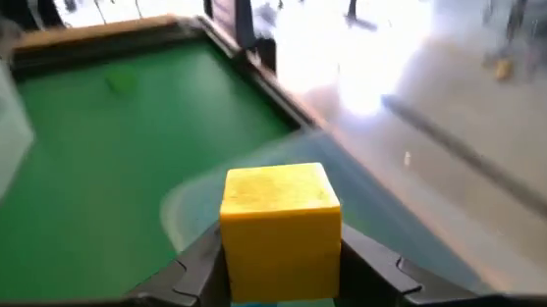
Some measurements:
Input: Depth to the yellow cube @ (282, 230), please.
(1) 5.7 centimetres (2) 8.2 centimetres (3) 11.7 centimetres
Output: 2
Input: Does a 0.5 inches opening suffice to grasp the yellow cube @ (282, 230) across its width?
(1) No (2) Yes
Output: 1
